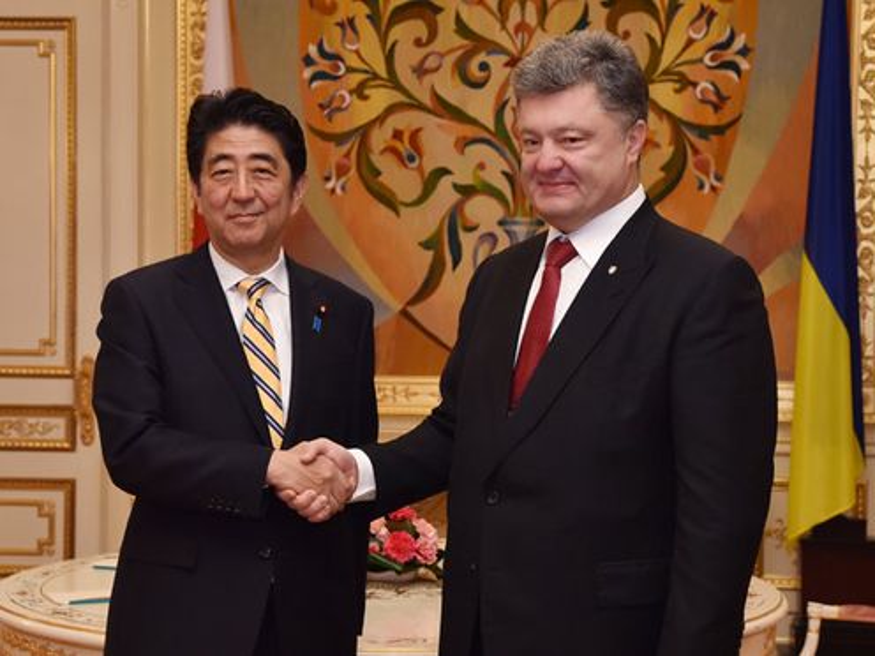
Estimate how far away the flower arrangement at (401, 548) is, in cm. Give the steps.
Endpoints: (368, 544), (444, 544)
Real span ≈ 18.8 cm
Span in pixels = 444 − 368 = 76 px
Focal length ≈ 1400 px
Distance from the camera = focal length × real span / span in pixels = 1400 × 18.8 / 76 = 346.3 cm
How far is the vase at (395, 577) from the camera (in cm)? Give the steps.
Endpoints: (367, 576), (417, 577)
Real span ≈ 12.6 cm
Span in pixels = √((417 − 367)² + (577 − 576)²) = 50 px
Distance from the camera = focal length × real span / span in pixels = 1400 × 12.6 / 50 = 352.8 cm
